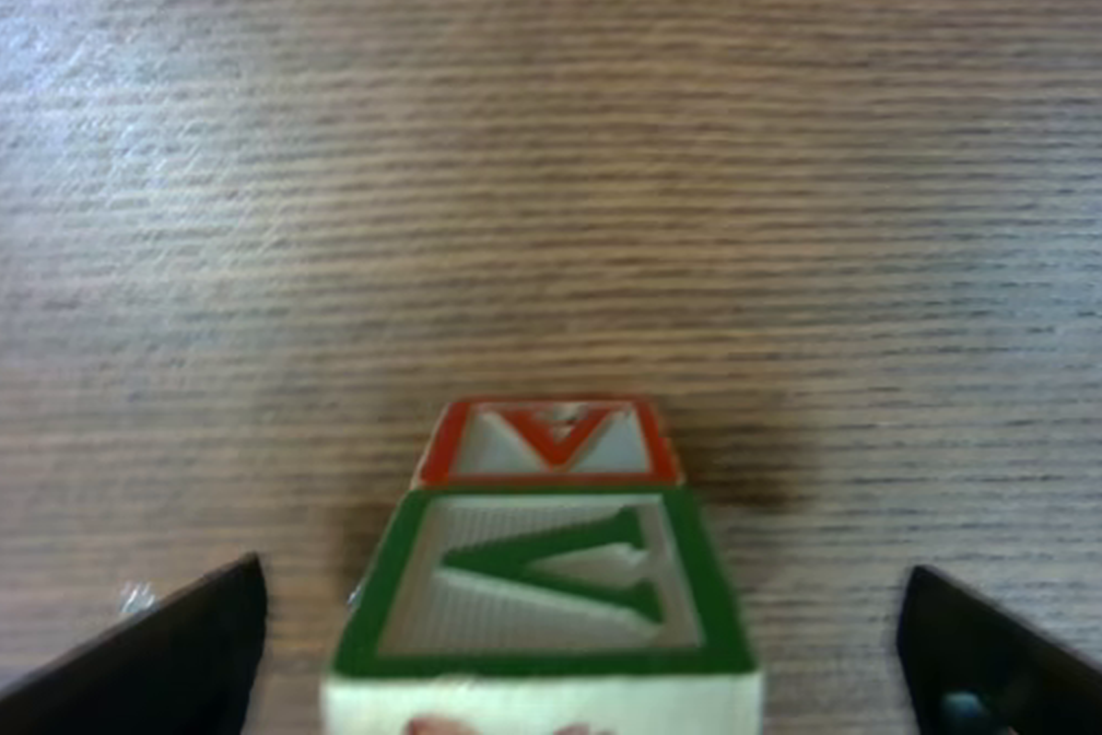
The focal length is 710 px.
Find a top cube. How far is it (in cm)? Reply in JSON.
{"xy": [576, 440], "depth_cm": 9.2}
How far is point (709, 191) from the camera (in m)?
0.100
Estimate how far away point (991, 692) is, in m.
0.072
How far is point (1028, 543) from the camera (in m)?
0.115
